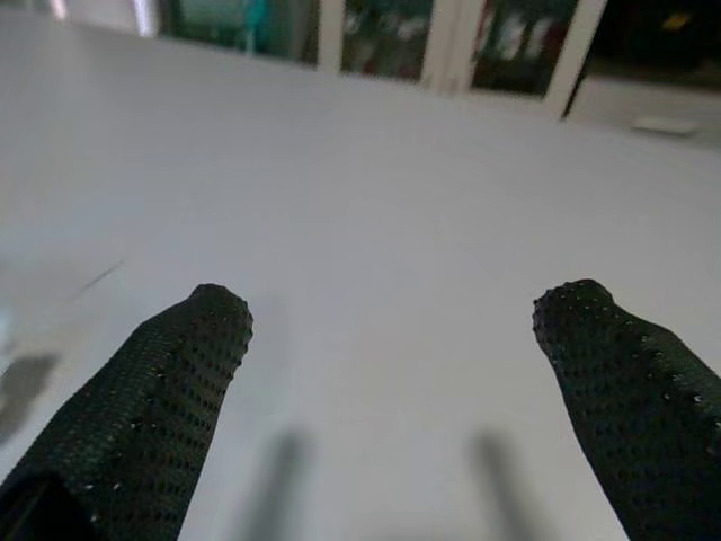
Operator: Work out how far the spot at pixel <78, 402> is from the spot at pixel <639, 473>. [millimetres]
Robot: 84 mm
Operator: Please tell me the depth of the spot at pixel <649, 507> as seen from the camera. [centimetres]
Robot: 6.9 cm
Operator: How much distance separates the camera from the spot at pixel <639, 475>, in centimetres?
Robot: 7.1 cm
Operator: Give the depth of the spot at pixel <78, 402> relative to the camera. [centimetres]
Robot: 6.2 cm
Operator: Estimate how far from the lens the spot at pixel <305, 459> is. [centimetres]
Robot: 17.6 cm
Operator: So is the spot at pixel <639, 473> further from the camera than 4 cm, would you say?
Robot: yes
